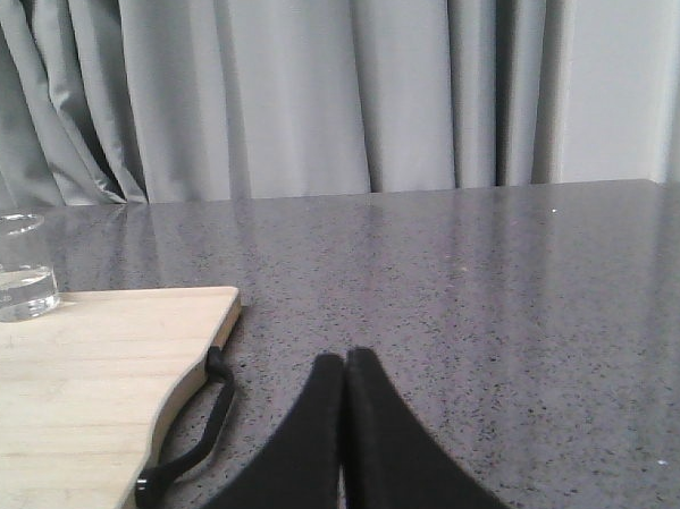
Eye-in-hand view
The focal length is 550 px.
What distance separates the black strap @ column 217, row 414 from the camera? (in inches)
Around 10.7 inches.

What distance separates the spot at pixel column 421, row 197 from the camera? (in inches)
Around 27.1 inches.

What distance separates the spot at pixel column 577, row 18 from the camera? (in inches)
Around 25.2 inches.

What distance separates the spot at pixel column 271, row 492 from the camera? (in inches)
Around 2.6 inches.

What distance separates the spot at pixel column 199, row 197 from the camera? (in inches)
Around 29.6 inches.

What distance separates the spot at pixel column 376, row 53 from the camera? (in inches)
Around 26.7 inches.

